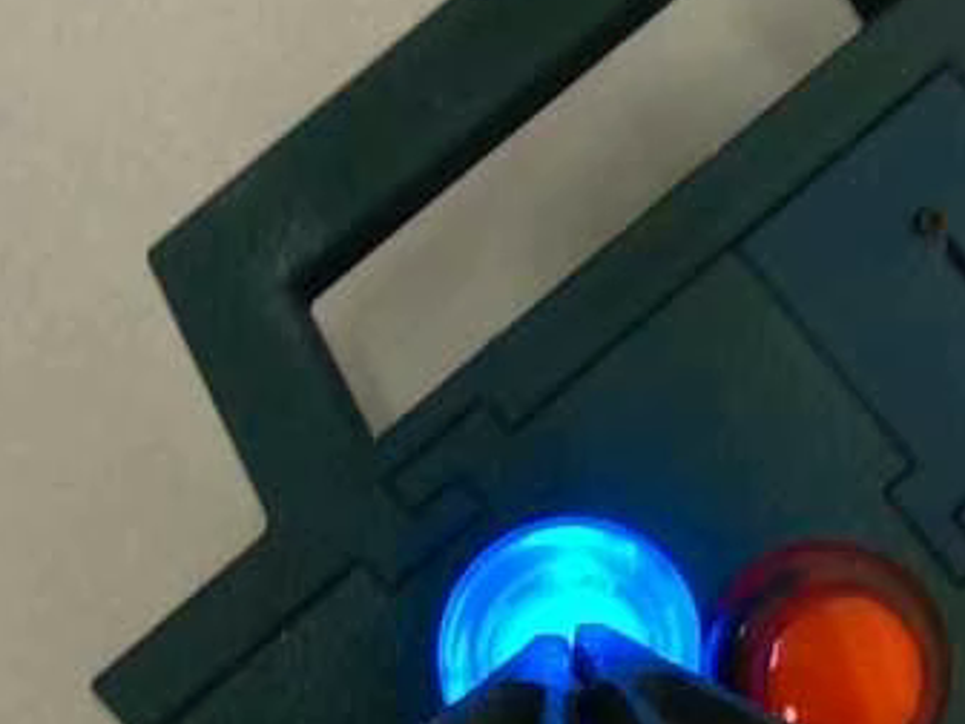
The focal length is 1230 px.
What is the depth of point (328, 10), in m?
0.240
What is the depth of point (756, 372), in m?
0.157
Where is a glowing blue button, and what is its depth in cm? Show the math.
Position in the image: (561, 590)
Edge pixels: (440, 618), (690, 586)
Apparent size = sqrt((690 - 440)**2 + (618 - 586)**2) = 252 px
Physical size ~ 3.2 cm
Depth = focal length * physical size / apparent size = 1230 * 3.2 / 252 = 15.6 cm
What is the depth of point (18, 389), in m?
0.238
